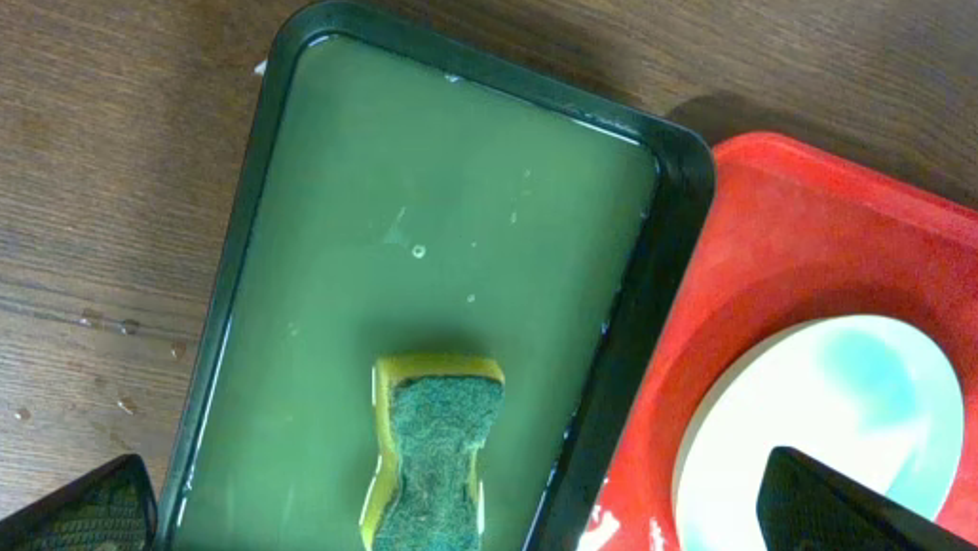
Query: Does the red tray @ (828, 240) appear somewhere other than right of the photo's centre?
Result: No.
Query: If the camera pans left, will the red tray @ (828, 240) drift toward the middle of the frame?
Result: No.
